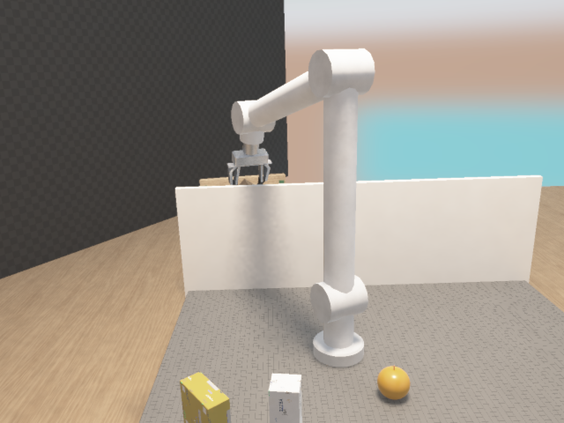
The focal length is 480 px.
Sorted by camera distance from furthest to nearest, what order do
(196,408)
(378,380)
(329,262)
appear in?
(329,262), (378,380), (196,408)

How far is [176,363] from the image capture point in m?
1.10

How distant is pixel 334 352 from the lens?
42.06 inches

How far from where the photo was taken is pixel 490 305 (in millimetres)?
1331

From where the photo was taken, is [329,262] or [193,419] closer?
[193,419]

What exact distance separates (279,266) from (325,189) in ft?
1.67

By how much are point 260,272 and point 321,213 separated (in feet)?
0.85

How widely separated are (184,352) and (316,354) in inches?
12.54

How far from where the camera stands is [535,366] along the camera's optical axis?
106.2 cm

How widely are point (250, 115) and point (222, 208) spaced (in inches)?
11.46

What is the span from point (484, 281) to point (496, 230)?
166mm

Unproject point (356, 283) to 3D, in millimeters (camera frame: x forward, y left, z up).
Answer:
(1067, -166, -160)

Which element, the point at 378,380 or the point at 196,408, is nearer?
the point at 196,408

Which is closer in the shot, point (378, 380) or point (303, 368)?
point (378, 380)

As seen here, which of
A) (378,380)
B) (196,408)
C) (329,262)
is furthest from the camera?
(329,262)

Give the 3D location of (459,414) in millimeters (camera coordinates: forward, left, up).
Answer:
(920, -340, -389)

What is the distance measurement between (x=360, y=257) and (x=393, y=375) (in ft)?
1.74

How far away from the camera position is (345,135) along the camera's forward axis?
0.94m

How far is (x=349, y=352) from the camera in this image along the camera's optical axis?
106.7 cm

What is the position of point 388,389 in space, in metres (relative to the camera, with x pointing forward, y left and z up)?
(0.942, -0.209, -0.351)

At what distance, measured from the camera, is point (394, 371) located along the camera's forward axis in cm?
95.6

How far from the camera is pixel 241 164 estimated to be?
138.7 centimetres

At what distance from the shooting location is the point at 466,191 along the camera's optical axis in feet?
4.57
